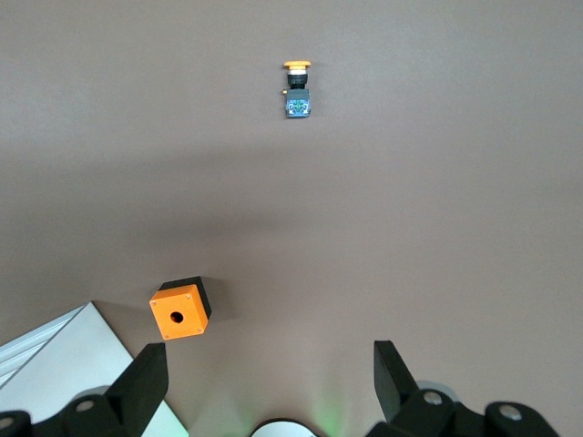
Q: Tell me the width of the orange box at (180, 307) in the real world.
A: About 9.2 centimeters.
